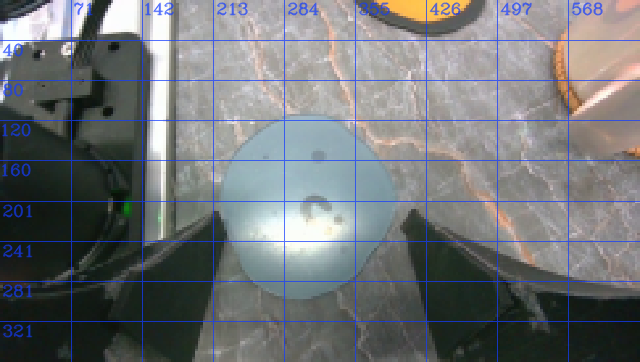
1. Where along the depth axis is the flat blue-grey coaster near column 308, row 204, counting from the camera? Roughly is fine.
~155 mm
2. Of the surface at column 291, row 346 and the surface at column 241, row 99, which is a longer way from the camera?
The surface at column 241, row 99
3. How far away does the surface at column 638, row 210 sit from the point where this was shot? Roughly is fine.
~154 mm
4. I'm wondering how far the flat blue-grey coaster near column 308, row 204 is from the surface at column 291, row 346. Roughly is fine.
~62 mm
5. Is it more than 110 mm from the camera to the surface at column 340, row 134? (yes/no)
Yes
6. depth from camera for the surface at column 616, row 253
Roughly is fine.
~148 mm
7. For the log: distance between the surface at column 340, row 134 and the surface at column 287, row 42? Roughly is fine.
~66 mm
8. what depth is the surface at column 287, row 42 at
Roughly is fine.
~187 mm
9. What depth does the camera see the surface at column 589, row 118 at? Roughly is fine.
~115 mm
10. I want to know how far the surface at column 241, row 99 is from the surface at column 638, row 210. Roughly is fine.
~203 mm
